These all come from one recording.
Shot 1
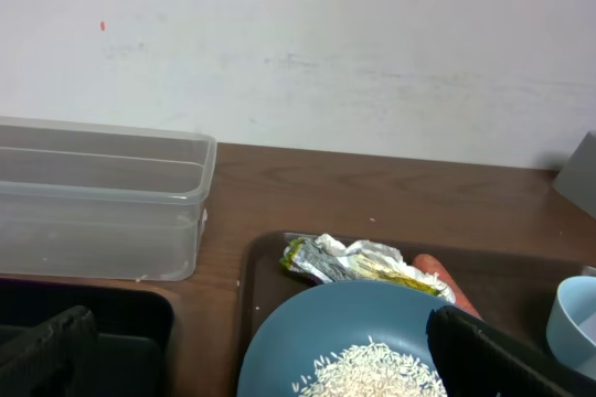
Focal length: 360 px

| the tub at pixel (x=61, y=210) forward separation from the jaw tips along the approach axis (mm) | 177 |
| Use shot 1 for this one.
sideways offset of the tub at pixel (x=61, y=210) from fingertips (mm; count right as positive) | -158 |
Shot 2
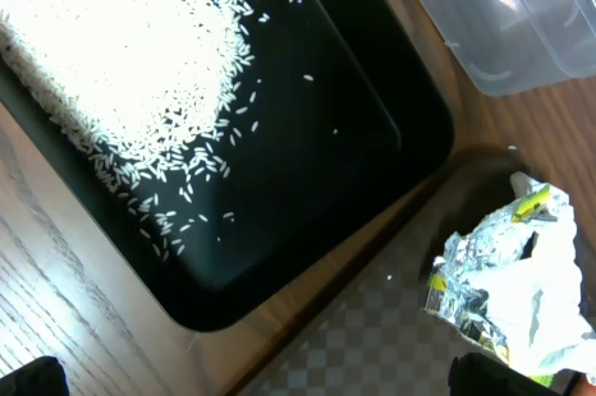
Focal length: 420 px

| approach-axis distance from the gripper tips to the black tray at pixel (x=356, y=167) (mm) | 177 |
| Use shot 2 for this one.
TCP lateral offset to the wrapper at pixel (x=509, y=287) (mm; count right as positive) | 154 |
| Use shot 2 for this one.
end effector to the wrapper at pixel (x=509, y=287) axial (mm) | 139 |
